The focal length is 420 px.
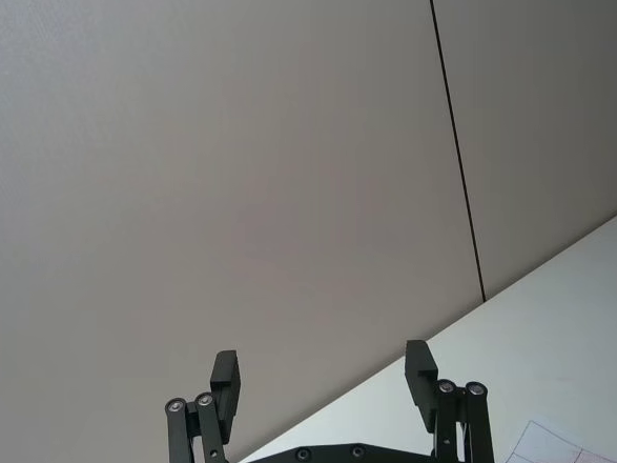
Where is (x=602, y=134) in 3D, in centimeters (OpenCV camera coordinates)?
(42.2, -14.0, 59.4)

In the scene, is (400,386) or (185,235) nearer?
(185,235)

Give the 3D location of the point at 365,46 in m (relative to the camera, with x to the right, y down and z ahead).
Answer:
(0.055, -0.178, 0.395)

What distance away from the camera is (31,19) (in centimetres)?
27.2

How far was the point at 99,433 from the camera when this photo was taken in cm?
33.7

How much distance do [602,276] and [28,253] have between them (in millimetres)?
603

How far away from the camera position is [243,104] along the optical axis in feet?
1.146

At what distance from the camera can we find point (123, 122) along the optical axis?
12.14 inches

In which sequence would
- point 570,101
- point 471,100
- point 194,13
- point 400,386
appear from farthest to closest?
point 570,101 → point 471,100 → point 400,386 → point 194,13

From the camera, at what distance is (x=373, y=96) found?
40.8cm

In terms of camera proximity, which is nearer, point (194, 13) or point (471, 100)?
point (194, 13)

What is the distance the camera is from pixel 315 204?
0.397 m

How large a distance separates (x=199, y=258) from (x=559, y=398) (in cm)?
33.3

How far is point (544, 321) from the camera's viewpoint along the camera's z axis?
1.502 feet

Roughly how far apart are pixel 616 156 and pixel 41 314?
0.752m

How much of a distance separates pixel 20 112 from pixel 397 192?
33.8 cm

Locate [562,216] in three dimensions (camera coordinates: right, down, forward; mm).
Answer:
(355, -21, 581)

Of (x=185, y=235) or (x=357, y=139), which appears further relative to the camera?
(x=357, y=139)

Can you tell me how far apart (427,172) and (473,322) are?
18.4 cm

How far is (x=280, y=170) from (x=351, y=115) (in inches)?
3.65

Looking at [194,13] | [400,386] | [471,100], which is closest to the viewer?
[194,13]

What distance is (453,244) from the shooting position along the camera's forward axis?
19.30 inches

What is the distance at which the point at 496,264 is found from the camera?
0.530 meters
